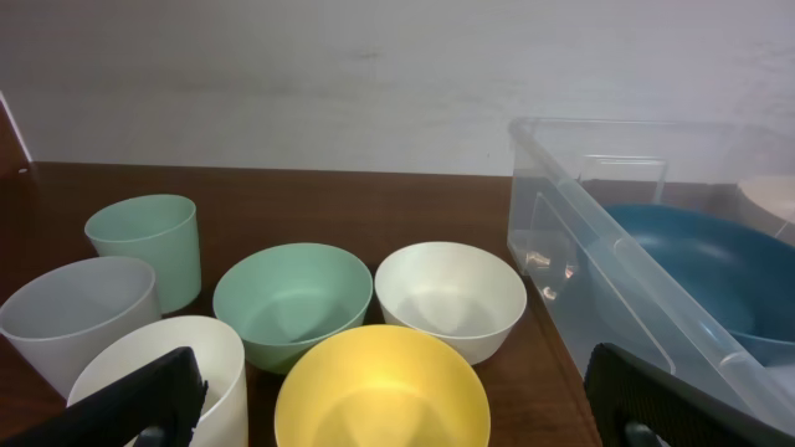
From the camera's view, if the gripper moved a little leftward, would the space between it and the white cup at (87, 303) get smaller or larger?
Smaller
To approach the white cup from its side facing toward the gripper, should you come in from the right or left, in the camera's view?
Right
